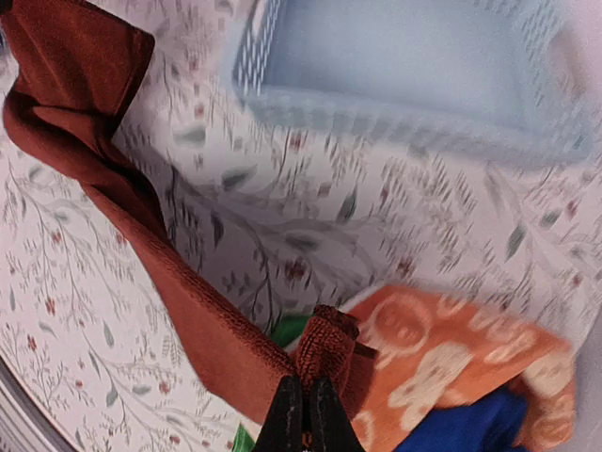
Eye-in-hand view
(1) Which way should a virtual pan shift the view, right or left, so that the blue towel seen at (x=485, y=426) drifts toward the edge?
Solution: Left
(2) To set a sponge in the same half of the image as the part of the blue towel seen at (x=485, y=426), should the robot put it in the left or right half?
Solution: Right
